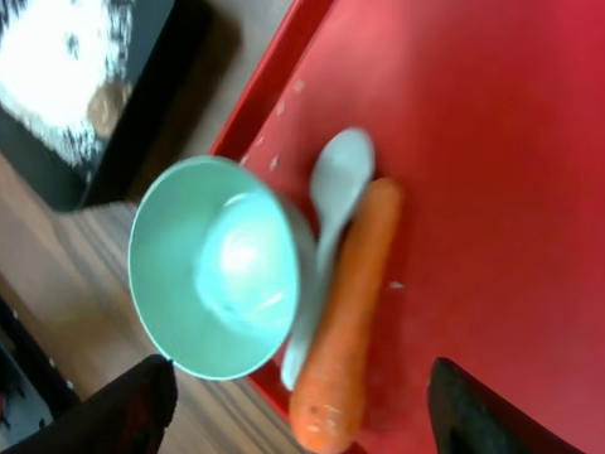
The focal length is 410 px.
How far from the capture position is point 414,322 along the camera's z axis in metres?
0.222

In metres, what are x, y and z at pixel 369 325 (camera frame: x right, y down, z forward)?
(0.035, 0.051, 0.213)

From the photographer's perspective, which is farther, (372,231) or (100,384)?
(100,384)

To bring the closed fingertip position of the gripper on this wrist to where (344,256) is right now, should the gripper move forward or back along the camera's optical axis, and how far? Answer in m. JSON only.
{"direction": "forward", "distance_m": 0.123}

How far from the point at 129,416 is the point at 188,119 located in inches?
9.47

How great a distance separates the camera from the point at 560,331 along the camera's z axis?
0.193m

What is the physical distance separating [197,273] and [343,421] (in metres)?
0.131

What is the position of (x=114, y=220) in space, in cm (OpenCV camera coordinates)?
(-14.8, -0.5, 31.7)

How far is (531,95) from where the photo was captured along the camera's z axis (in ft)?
0.633

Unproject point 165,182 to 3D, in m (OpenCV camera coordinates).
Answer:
(-0.077, -0.025, 0.228)

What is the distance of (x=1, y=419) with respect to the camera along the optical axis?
1.149 ft

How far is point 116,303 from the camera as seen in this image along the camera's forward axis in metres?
0.320

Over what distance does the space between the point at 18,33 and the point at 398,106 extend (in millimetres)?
342

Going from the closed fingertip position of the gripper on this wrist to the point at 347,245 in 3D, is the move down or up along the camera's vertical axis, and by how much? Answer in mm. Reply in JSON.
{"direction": "up", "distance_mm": 25}

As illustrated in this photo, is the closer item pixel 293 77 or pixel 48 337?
pixel 293 77

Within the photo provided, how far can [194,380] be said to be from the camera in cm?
29.1

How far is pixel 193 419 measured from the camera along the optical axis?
0.293 m

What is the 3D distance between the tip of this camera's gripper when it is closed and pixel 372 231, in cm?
12.5

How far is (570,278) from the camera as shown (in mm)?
190

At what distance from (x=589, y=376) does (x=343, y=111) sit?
179 mm

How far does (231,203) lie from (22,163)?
19.6 cm

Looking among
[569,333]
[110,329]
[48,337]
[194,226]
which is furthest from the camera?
[48,337]

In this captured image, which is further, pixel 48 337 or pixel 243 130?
pixel 48 337

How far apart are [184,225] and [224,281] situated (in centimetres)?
4.5

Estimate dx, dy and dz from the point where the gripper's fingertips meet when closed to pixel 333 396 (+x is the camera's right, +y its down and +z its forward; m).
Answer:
(0.017, 0.051, 0.110)

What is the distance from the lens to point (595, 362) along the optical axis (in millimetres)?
188

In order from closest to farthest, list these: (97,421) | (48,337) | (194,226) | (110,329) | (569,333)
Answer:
(97,421) → (569,333) → (194,226) → (110,329) → (48,337)
